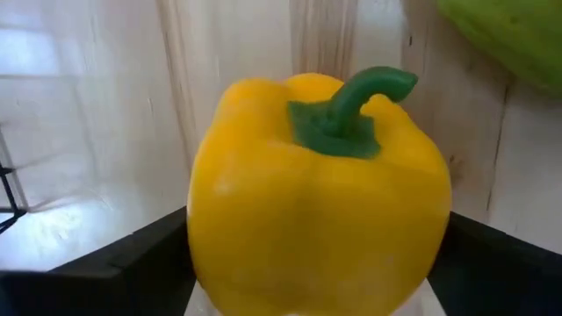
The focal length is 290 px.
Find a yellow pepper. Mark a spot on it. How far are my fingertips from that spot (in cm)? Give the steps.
Where the fingertips would meet: pixel (309, 210), depth ≈ 11.0 cm
Yellow pepper: pixel (317, 193), depth ≈ 6.7 cm
Forward = object depth − fingertip depth = 6.7 − 11.0 = -4.3 cm
Right of the fingertips ≈ -0.2 cm
Down from the fingertips ≈ -1.1 cm
Distance = √(forward² + right² + down²) = √((-4.3)² + (-0.2)² + (-1.1)²) = 4.4 cm
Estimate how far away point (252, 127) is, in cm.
7.3
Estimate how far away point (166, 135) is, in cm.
13.9
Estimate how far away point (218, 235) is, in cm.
7.0
